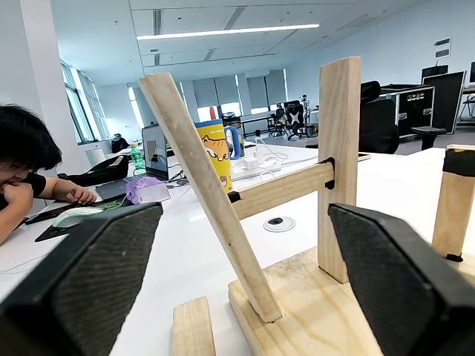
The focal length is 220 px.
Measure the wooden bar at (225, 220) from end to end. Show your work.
Actual size ≈ 21.1 cm
Edges: (152, 74), (275, 320)
Apparent size = √((275 − 152)² + (320 − 74)²) = 275 px
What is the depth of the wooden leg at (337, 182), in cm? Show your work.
Actual size ≈ 20.8 cm
Edges: (334, 278), (341, 60)
Apparent size = √((341 − 334)² + (278 − 60)²) = 218 px
Distance from the camera = focal length × actual size / apparent size = 220 × 20.8 / 218 = 21.0 cm
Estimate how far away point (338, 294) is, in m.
0.21
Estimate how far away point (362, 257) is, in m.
0.07
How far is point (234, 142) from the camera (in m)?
0.68
